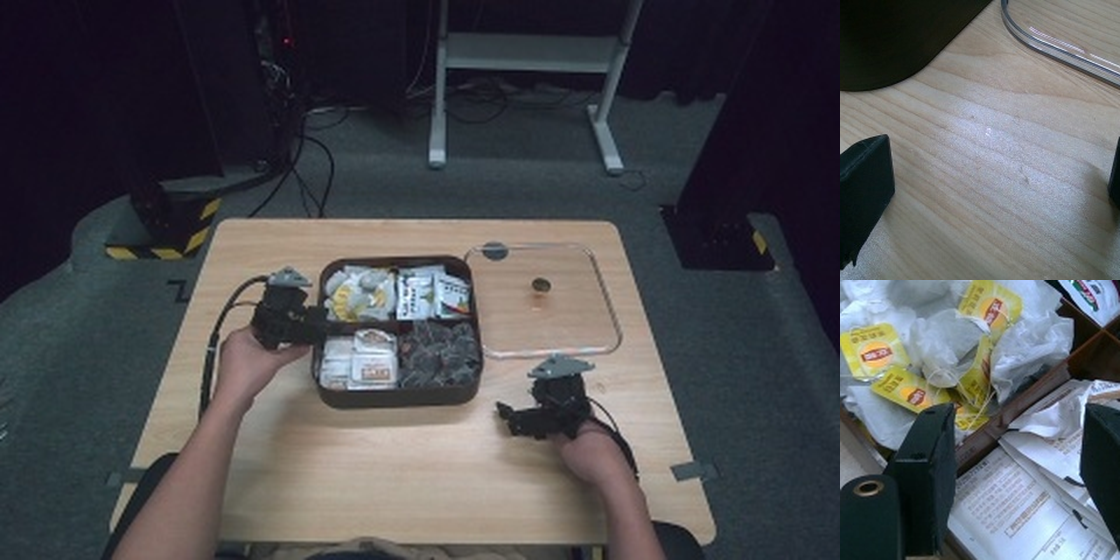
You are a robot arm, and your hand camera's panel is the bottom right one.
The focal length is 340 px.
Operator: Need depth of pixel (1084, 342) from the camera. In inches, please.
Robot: 7 in
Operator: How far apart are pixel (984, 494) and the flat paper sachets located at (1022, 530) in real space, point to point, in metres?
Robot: 0.02 m
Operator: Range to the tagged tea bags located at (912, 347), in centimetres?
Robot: 15 cm
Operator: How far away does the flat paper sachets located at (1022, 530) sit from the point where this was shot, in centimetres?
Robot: 15 cm
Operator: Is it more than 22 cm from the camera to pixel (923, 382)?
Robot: No
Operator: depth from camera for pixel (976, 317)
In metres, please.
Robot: 0.19 m
